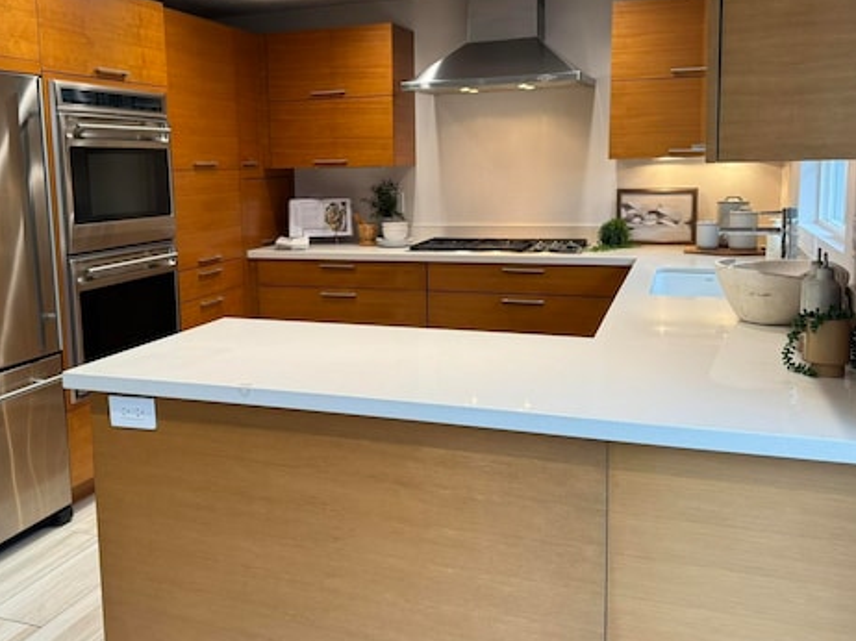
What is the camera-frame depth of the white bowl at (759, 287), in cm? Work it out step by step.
Opposite edges: (715, 269), (813, 269)
Physical size across the line of sight ≈ 25.9 cm
Size in pixels = 813 - 715 = 98 px
Focal length ≈ 800 px
Depth = focal length × physical size / size in pixels = 800 × 25.9 / 98 = 211.4 cm
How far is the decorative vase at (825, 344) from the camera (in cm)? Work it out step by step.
Opposite edges: (825, 320), (825, 378)
Physical size across the line of sight ≈ 11.3 cm
Size in pixels = 378 - 320 = 58 px
Depth = focal length × physical size / size in pixels = 800 × 11.3 / 58 = 155.9 cm
